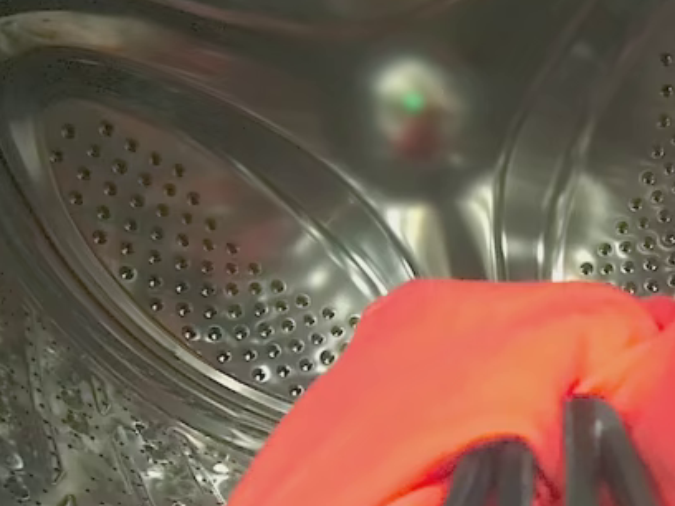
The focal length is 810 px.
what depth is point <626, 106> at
18.6 inches
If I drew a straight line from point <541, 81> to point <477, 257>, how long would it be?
4.5 inches
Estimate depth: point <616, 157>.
19.1 inches
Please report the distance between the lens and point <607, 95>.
18.7 inches
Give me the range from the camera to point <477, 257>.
20.1 inches
